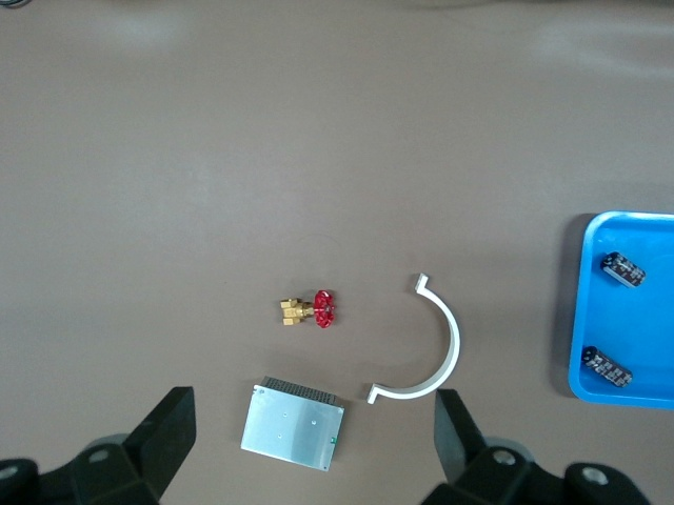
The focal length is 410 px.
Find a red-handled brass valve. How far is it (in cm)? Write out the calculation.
Location: (296, 309)
Edges: (282, 309), (334, 309)
Span in the image = 334 - 282 = 52 px
True span ≈ 7.3 cm
Distance = focal length * true span / span in the image = 410 * 7.3 / 52 = 57.6 cm
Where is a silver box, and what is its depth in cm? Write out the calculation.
Location: (293, 421)
Edges: (248, 411), (337, 435)
Span in the image = sqrt((337 - 248)^2 + (435 - 411)^2) = 92 px
True span ≈ 12.8 cm
Distance = focal length * true span / span in the image = 410 * 12.8 / 92 = 57.0 cm
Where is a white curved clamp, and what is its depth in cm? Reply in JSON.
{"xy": [405, 394], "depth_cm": 57.2}
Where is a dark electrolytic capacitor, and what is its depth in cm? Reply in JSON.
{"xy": [614, 372], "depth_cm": 54.8}
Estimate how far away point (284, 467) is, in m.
0.615
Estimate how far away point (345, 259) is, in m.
0.587
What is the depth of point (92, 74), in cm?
58.5
